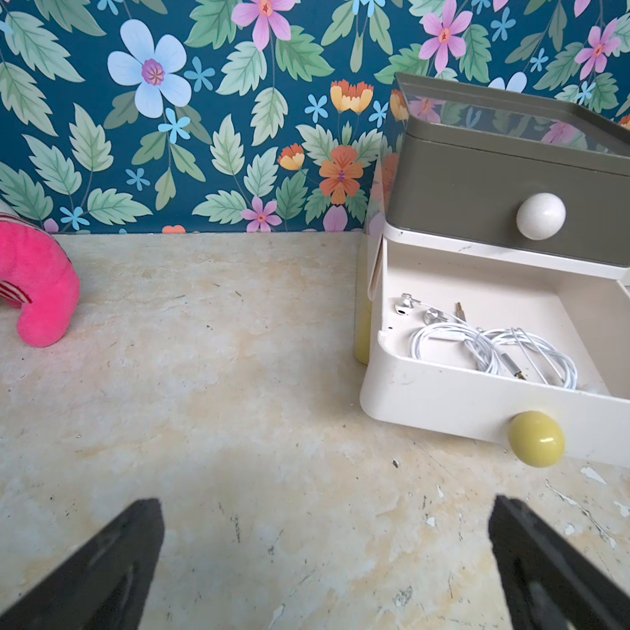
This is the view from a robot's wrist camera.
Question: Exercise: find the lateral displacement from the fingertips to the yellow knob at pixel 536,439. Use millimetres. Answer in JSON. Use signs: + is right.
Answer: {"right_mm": 112}

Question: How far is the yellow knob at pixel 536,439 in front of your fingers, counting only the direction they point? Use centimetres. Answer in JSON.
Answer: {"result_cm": 8.2}

